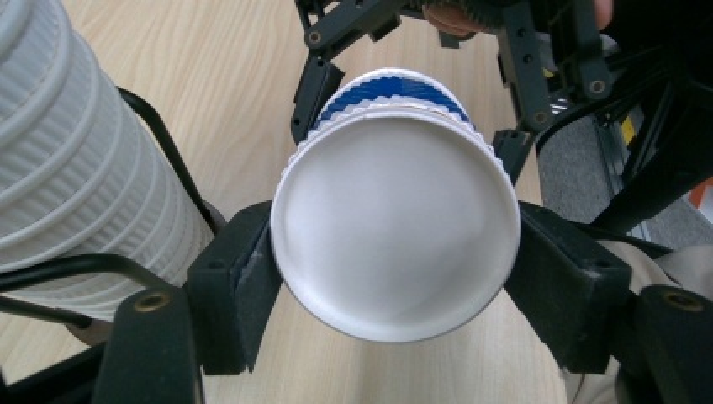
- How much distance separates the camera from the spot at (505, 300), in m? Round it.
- 0.27 metres.
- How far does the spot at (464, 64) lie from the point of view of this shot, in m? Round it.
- 0.38 metres.
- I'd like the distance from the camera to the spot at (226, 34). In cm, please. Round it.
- 35 centimetres.
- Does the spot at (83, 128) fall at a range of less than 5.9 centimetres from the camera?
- No.
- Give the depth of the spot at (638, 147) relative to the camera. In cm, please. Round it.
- 111 centimetres.
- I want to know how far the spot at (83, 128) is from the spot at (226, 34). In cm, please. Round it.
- 29 centimetres.
